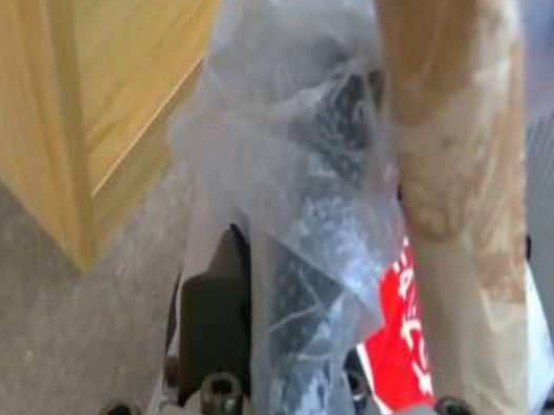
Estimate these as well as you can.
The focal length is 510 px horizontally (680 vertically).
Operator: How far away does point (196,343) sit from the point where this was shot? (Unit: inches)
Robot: Around 4.3 inches.
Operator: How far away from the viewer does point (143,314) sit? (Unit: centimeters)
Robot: That's 42.5 centimeters.
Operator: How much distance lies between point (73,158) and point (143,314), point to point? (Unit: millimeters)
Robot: roughly 157 millimeters
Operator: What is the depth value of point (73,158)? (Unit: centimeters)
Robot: Roughly 29.8 centimeters.
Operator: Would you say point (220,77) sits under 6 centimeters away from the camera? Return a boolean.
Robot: False
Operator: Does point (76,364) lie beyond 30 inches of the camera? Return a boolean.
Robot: False
